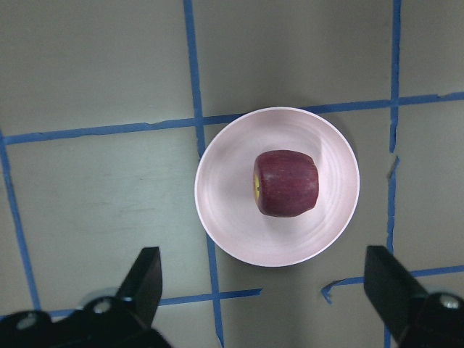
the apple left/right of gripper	Right.
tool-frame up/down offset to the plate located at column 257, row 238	Down 10 centimetres.
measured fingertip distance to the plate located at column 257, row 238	29 centimetres.
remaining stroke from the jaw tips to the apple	19 centimetres.
